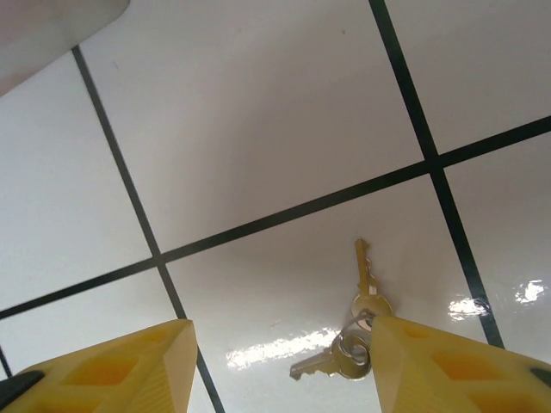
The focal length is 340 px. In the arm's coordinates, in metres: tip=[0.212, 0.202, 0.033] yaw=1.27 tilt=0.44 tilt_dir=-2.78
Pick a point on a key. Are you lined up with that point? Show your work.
Key: at (368, 300)
Where the gripper would land: (301, 302)
Error right in the picture ~ 0.021 m
Error up in the picture ~ 0.002 m
Picture right, in the arm's axes = (cos(yaw), sin(yaw)) = (cos(1.27), sin(1.27)) = (0.296, 0.955)
Picture up, in the arm's axes = (-sin(yaw), cos(yaw)) = (-0.955, 0.296)
Move = error right * picture right + error up * picture up = 0.021 * (0.296, 0.955) + 0.002 * (-0.955, 0.296) = (0.004, 0.021) m
Goal = tip + move = (0.212, 0.202) + (0.004, 0.021) = (0.216, 0.223) m
Length of the move = sqrt(0.004**2 + 0.021**2) = 0.021 m
Lined up (within 0.02 m)? 0.021 >= 0.02, so no
